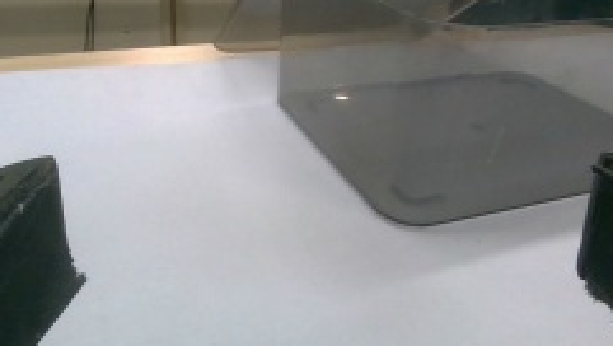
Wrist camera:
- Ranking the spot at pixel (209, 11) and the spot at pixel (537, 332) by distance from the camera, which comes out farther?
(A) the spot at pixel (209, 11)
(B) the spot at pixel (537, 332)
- (A)
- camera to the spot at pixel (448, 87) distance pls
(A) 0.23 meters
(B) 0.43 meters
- (A)
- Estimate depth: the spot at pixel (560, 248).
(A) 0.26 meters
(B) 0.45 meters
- (A)
